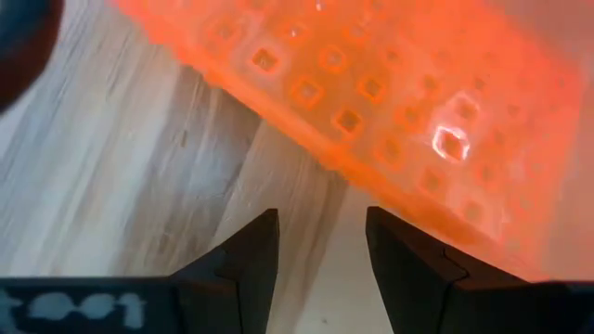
**Question:** Between the orange lid at <465, 231> and point <561, 292>, what's closest to the camera?
**Answer:** Point <561, 292>

**Question:** What is the distance between the camera and point <144, 231>, in cm? Round it.
**Answer:** 12 centimetres

**Question:** For this image, determine the depth of point <486, 254>. Use cm. Round it.
**Answer:** 12 centimetres

**Question:** Give me the range from the camera to point <225, 77>. Use cm. Round it.
**Answer:** 12 centimetres

